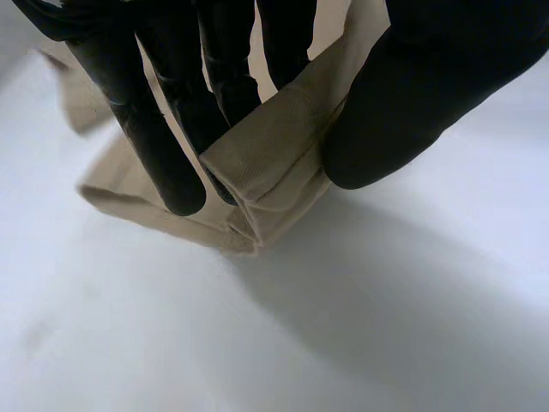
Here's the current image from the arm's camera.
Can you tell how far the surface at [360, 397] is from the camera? approx. 170 mm
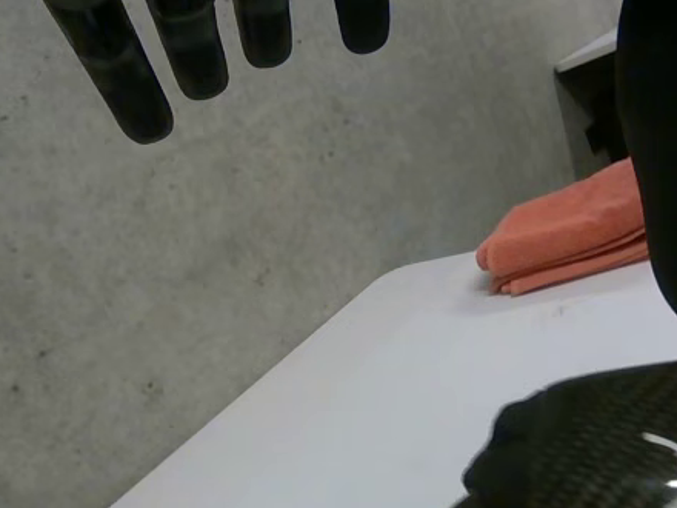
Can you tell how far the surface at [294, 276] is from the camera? approx. 854 mm
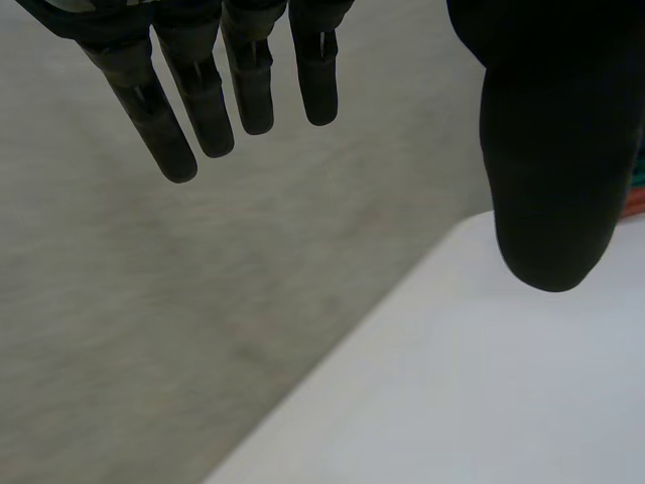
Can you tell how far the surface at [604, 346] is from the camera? approx. 384 mm
